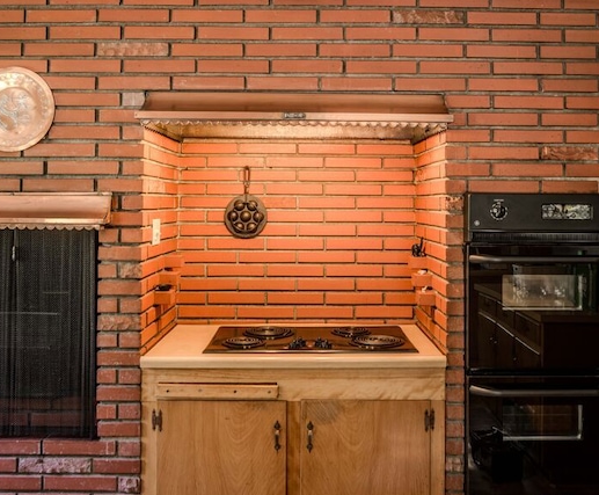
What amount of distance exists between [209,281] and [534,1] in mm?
2219

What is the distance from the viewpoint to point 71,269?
8.94ft

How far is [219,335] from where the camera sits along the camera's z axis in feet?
10.1

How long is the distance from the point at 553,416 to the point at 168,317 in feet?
6.55

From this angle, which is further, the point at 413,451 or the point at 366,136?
the point at 366,136

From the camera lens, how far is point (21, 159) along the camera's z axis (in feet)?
8.86

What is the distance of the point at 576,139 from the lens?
280cm

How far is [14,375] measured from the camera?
272 centimetres

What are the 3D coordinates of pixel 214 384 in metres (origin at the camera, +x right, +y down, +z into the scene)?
(-0.39, 0.62, 2.66)

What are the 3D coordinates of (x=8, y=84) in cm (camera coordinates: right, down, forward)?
(-135, -76, 268)

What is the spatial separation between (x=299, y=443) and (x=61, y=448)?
110cm

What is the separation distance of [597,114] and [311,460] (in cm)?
209

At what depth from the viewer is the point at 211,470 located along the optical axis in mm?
2661

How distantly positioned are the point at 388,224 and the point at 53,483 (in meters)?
2.20

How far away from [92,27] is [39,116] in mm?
485

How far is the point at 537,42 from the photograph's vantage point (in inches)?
110

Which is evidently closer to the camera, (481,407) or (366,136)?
(481,407)

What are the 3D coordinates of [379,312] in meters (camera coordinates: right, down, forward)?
(0.47, 0.38, 3.45)

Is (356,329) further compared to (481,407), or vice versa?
(356,329)

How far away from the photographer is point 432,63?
9.09 ft

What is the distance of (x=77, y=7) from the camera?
2711 mm
